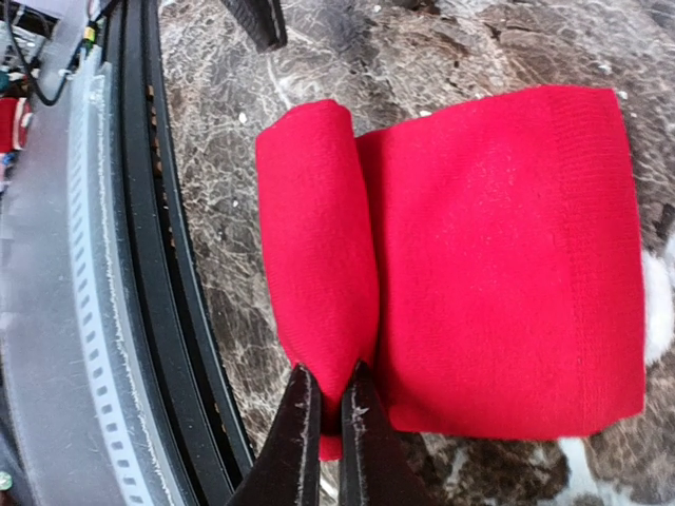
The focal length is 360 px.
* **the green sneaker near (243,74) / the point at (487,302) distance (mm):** not in this picture
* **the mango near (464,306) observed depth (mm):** mango not found
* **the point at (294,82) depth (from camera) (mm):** 117
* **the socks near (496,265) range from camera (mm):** 71
